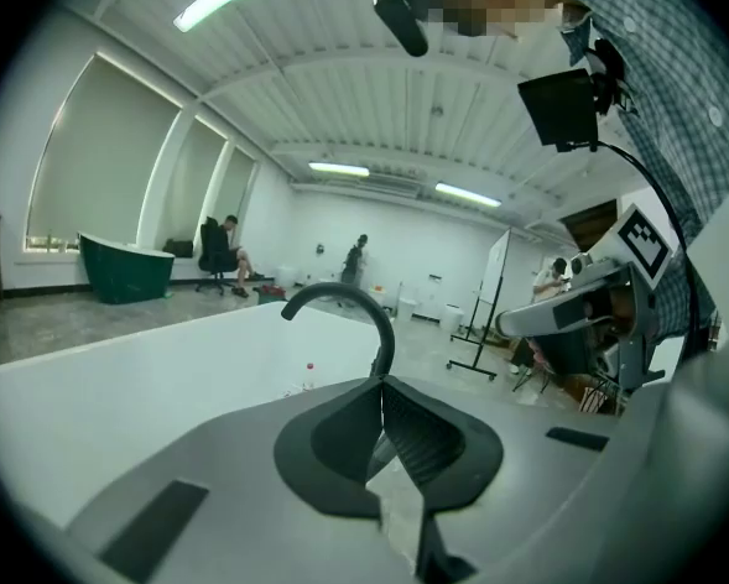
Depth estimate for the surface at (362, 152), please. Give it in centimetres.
roughly 278.0 cm
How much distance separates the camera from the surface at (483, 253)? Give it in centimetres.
roughly 403.5 cm
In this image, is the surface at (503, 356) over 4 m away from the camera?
no
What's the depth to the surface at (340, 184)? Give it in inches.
roughly 167.0 in
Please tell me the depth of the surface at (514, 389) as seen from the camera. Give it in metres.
roughly 1.658 m
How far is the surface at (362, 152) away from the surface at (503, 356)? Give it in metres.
roughly 4.378 m
